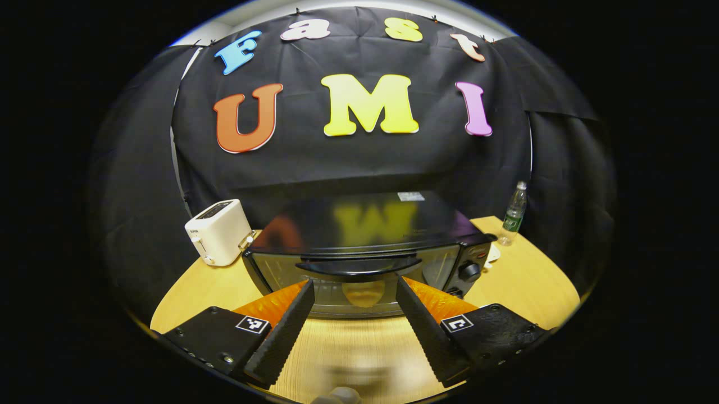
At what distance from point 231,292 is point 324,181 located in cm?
45.2

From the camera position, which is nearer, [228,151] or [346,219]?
[346,219]

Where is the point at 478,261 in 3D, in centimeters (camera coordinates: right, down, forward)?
(15.4, 8.0, 18.1)

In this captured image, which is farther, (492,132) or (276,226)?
(492,132)

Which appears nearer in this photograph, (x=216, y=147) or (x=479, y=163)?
(x=216, y=147)

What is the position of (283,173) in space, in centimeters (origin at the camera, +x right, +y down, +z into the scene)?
(-23.8, -11.8, 53.6)

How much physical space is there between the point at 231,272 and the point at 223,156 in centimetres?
45.4

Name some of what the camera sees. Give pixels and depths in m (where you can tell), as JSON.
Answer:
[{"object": "white toaster", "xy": [216, 231], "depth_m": 0.335}, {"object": "black electric oven", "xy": [359, 224], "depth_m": 0.240}, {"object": "water bottle", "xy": [514, 216]}]

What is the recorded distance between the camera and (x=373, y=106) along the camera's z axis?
0.494m

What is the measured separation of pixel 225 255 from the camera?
13.97 inches

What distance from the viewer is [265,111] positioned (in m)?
0.466

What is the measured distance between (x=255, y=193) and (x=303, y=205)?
335mm

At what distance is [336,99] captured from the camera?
478 mm

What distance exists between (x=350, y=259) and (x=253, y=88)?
2.323ft

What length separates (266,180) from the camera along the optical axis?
0.538 meters

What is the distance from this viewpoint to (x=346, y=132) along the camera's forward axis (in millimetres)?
513

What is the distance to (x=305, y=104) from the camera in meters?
0.474

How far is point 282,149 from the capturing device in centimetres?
51.2
